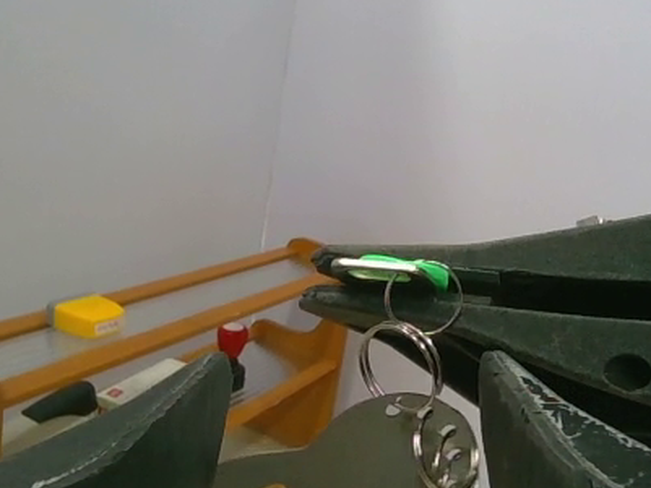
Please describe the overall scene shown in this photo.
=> Dark gripper jaws hold a bright green item with metal rings attached, from which a greyish, rounded object appears to hang. Behind them is a wooden rack with orange-brown rails holding several items, including a yellow one and one with a red top. Plain, pale walls fill the background.
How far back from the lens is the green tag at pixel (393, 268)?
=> 14.9 centimeters.
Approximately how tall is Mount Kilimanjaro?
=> Mount Kilimanjaro rises approximately 5,895 metres above sea level.
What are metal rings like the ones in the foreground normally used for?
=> Such rings are normally used to hold keys or tags together.
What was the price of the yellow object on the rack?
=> The photo does not indicate its price.
